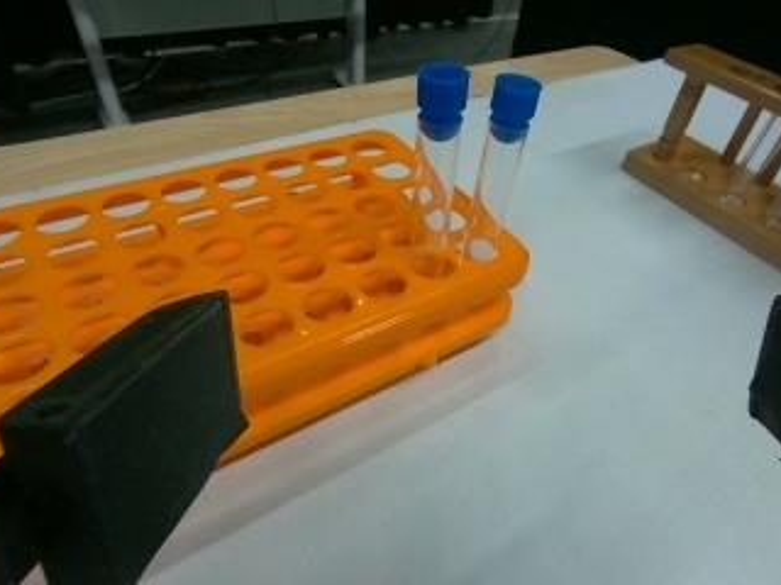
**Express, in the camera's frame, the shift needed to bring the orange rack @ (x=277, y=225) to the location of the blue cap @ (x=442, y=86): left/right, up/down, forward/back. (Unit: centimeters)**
right: 6.8, up: 3.3, back: 6.2

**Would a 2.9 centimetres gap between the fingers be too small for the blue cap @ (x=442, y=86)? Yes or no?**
No

